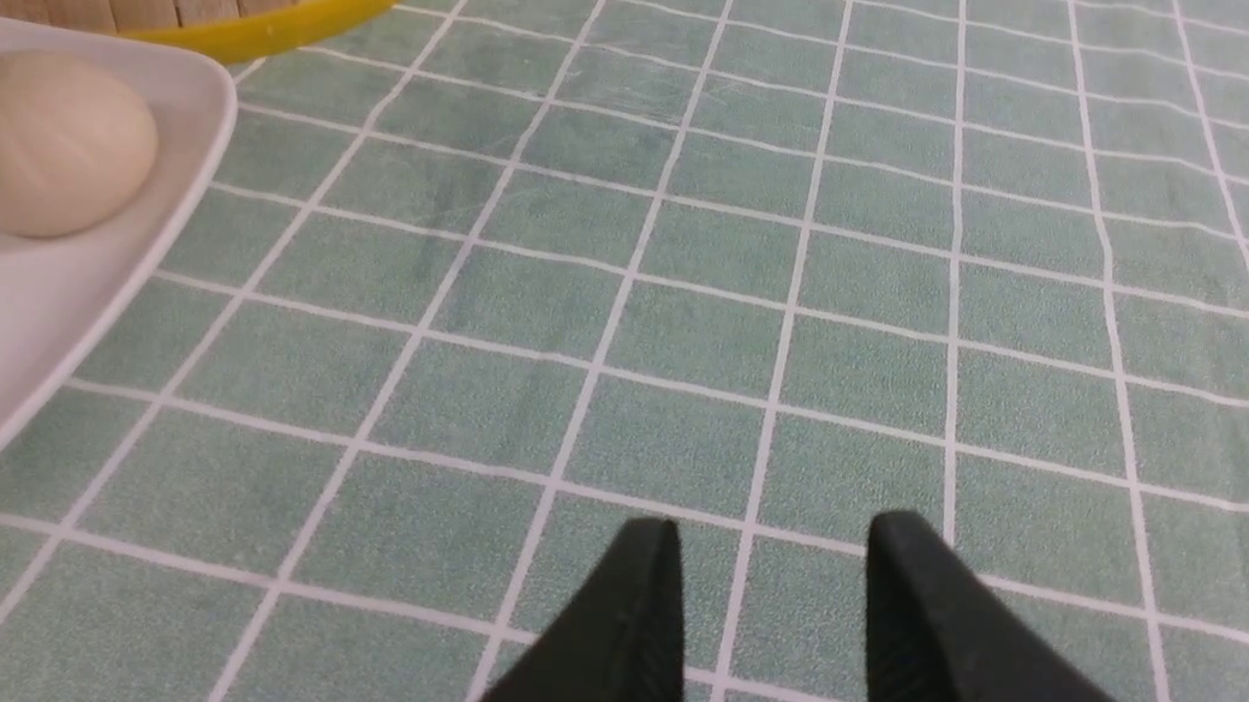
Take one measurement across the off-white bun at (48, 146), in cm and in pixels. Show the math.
True size ≈ 4.7 cm
Edges: (48, 52), (48, 237)
Size in pixels = 237 - 52 = 185 px
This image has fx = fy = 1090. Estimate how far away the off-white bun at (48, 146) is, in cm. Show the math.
Distance = focal length * true size / size in pixels = 1090 * 4.7 / 185 = 27.7 cm
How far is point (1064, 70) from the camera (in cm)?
44.3
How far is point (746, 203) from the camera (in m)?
0.354
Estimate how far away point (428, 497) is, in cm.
25.7
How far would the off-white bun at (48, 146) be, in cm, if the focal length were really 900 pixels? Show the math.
Distance = focal length * true size / size in pixels = 900 * 4.7 / 185 = 22.9 cm
